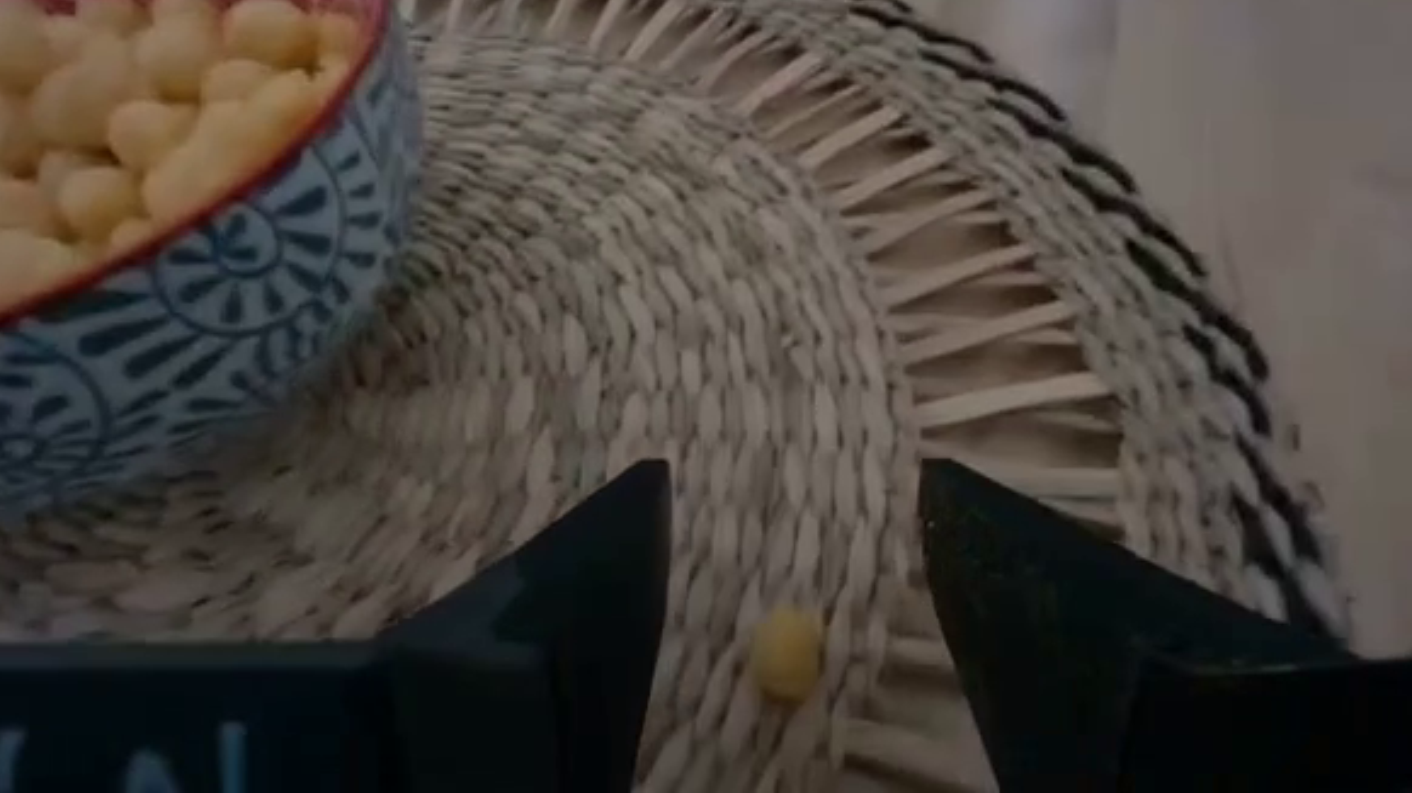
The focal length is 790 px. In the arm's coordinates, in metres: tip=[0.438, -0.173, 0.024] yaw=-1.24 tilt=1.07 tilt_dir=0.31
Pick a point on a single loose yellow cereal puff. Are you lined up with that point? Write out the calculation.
Single loose yellow cereal puff: pixel (789, 651)
Where the gripper would land if lowered vertically: (790, 582)
Error right in the image ≈ -0.001 m
Error up in the image ≈ -0.011 m
Image right, in the arm's axes = (cos(yaw), sin(yaw)) = (cos(-1.24), sin(-1.24)) = (0.325, -0.946)
Image up, in the arm's axes = (-sin(yaw), cos(yaw)) = (0.946, 0.325)
Move = error right · image right + error up · image up = -0.001 · (0.325, -0.946) + (-0.011) · (0.946, 0.325) = (-0.011, -0.003) m
Goal = tip + move = (0.438, -0.173) + (-0.011, -0.003) = (0.427, -0.176) m
Distance to move = √((-0.011)² + (-0.003)²) = 0.011 m
Lined up (within 0.02 m)? 0.011 < 0.02, so yes
